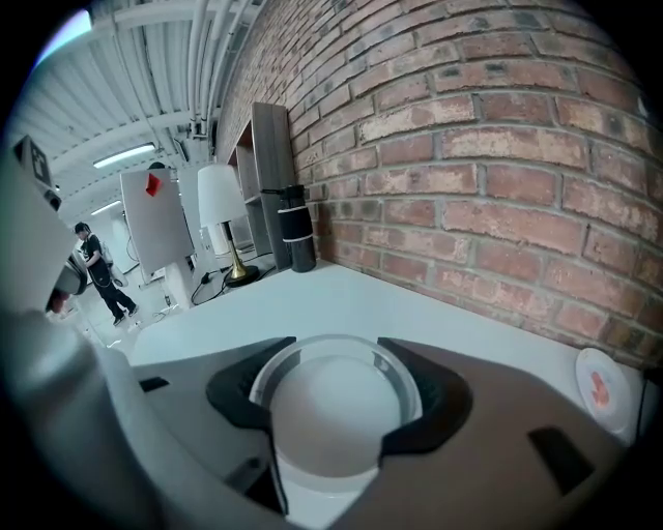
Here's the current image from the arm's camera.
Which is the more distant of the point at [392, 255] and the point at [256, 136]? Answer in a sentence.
The point at [256, 136] is the more distant one.
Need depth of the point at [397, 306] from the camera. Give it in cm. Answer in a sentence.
It's roughly 28.7cm from the lens.
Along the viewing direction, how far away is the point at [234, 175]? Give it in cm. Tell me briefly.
40.6cm from the camera.
